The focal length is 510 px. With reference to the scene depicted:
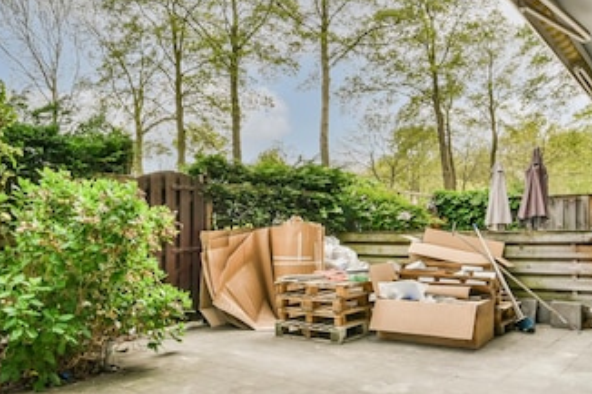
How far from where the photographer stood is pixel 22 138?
475cm

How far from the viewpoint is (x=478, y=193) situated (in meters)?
9.47

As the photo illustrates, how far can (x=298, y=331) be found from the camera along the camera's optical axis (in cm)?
575

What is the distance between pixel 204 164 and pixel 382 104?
9378 mm

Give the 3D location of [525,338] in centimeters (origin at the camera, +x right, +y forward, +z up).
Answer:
(248, 562, -156)

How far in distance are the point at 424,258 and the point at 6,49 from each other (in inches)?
359

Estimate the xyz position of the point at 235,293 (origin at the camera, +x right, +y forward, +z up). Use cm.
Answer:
(-77, 616, -120)

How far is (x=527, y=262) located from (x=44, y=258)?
569 centimetres

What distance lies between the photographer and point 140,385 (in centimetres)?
355

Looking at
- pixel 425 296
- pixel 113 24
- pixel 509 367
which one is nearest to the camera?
pixel 509 367

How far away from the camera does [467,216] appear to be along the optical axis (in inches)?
368

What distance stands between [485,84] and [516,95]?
90cm

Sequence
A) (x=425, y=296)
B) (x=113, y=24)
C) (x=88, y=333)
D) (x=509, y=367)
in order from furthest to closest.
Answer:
1. (x=113, y=24)
2. (x=425, y=296)
3. (x=509, y=367)
4. (x=88, y=333)

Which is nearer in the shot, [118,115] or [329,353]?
[329,353]

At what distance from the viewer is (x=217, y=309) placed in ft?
20.5

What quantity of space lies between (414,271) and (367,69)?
956 cm

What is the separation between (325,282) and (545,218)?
11.7 ft

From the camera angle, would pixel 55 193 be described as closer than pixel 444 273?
Yes

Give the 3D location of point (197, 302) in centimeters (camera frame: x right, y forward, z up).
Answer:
(-128, 636, -136)

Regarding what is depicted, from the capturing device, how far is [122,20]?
41.1 feet

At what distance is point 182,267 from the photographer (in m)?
6.29

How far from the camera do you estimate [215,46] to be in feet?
41.8

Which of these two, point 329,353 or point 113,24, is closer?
point 329,353
